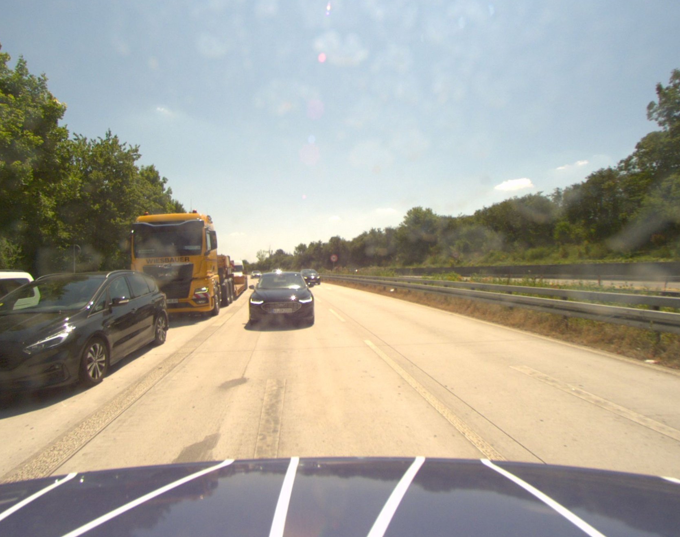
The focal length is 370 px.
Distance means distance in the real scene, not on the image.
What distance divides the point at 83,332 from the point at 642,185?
33.7 meters

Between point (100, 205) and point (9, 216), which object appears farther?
point (100, 205)

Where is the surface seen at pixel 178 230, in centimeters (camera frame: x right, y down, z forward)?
(-521, -122, 1124)

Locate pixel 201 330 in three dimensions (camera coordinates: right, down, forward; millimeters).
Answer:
(-3982, 1777, 10055)

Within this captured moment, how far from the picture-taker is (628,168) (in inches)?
1228

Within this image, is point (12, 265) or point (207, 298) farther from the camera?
point (12, 265)

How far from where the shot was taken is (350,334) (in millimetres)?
9202

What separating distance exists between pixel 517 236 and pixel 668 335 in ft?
122

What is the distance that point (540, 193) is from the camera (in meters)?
35.9

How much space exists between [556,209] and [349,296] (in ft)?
86.4

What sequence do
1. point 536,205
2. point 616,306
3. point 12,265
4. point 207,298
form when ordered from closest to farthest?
point 616,306
point 207,298
point 12,265
point 536,205

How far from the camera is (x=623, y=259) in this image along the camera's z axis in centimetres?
2566

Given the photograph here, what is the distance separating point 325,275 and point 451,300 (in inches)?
1355

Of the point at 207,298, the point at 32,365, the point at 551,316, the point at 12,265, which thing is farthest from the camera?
the point at 12,265

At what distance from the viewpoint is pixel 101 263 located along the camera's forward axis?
25989 mm

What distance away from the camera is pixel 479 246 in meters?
43.5

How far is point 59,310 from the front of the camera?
6221 millimetres

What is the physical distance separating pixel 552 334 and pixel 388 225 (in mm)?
58885

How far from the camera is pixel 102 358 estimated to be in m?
5.07

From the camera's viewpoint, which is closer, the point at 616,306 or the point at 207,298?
the point at 616,306

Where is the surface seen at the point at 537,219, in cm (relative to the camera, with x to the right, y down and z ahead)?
(1721, -437, 3561)

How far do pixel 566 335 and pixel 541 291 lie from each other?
3157mm

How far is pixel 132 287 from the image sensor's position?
22.1 feet
